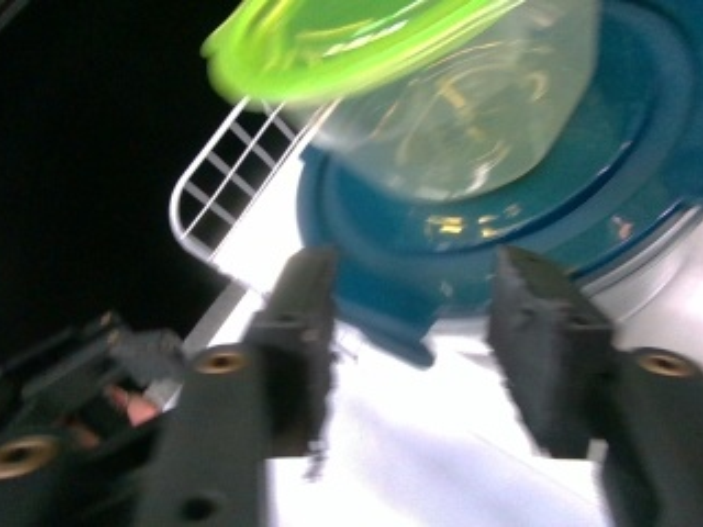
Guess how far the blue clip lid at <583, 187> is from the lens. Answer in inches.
5.3 in
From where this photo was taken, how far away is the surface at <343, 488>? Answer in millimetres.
408 mm
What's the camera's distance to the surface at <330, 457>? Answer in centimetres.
43.1 cm
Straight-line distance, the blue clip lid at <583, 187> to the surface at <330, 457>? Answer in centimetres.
36.6 cm
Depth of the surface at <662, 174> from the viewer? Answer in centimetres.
12.1 cm
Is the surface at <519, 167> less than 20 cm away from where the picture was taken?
yes
